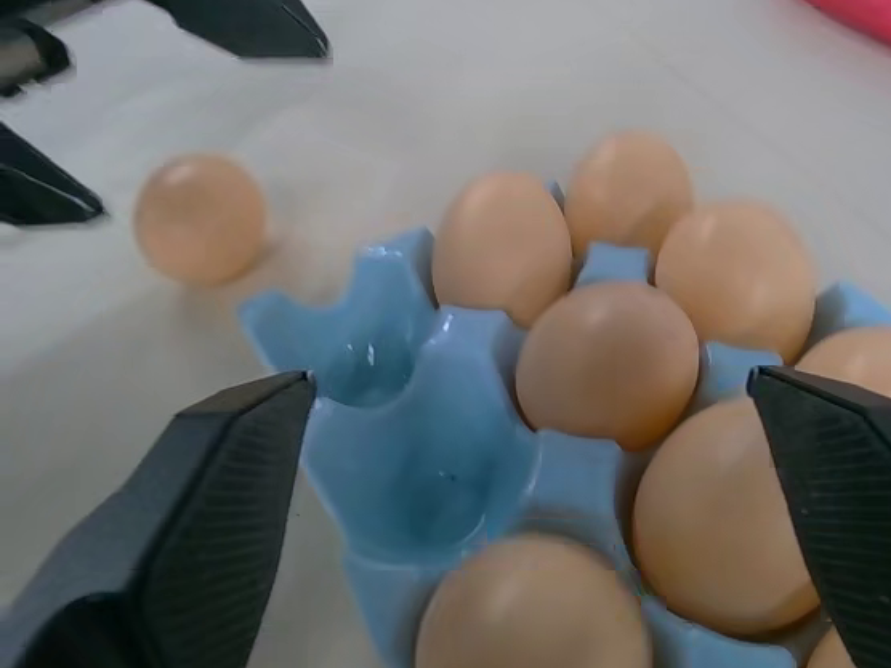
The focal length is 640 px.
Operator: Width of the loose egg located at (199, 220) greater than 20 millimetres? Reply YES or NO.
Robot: YES
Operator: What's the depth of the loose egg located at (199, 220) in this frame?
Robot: I'd estimate 20.9 centimetres.
